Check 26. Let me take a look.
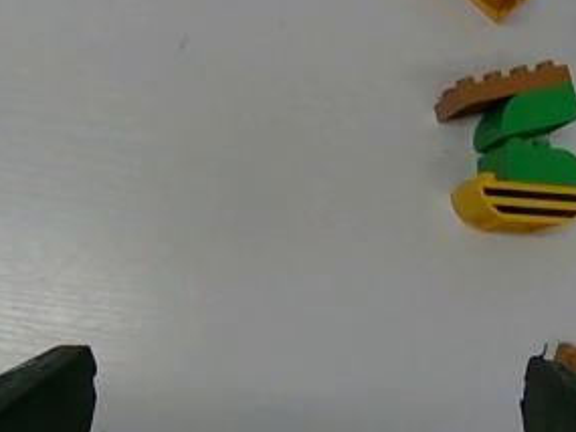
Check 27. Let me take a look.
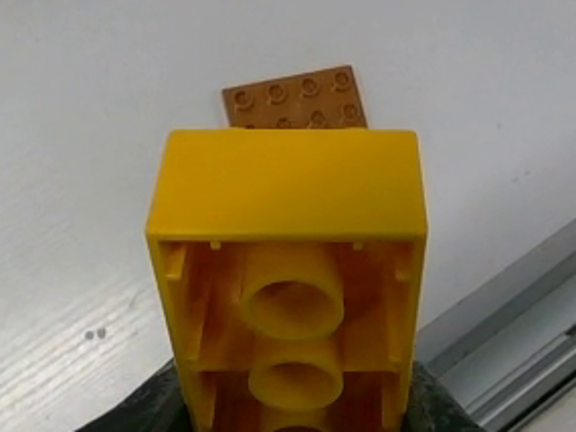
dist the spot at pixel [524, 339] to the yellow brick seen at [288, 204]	32.8 centimeters
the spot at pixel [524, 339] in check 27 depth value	39.1 centimeters
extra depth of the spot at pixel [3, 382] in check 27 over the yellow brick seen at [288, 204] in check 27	25.5 centimeters
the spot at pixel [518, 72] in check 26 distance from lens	39.3 centimeters
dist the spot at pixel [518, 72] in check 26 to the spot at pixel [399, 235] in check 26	10.0 centimeters
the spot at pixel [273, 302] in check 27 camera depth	10.4 centimeters
